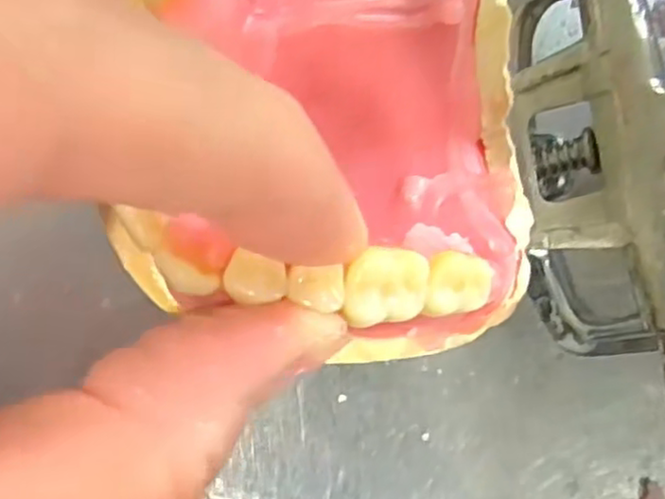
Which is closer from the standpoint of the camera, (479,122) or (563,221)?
(479,122)

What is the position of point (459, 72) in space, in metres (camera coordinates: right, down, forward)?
(0.017, -0.025, 0.103)

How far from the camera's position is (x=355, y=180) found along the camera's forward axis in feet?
0.322

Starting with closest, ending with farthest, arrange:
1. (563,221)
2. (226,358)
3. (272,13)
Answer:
(226,358)
(272,13)
(563,221)

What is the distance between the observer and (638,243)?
122 millimetres

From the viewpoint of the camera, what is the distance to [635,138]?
0.123 meters

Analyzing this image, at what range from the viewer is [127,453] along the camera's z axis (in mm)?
60

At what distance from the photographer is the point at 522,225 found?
0.331ft

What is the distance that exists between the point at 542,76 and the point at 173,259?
8.4 centimetres

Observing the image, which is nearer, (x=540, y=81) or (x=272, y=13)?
(x=272, y=13)

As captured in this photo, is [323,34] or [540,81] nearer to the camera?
[323,34]

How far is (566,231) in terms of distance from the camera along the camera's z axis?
0.420ft

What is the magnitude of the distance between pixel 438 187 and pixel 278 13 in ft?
0.106

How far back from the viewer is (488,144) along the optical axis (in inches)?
4.17

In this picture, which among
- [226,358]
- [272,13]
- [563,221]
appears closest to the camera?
[226,358]

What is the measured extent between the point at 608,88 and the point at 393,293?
0.066 meters

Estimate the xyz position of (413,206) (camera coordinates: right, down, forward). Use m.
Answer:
(0.011, -0.006, 0.100)

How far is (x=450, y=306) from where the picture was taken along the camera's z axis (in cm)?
8.6

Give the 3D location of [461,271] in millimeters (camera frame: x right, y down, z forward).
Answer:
(15, 3, 86)

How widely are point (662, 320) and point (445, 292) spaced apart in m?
0.054

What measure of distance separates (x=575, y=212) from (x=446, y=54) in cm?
4.3

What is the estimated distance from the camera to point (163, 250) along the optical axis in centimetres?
7.2
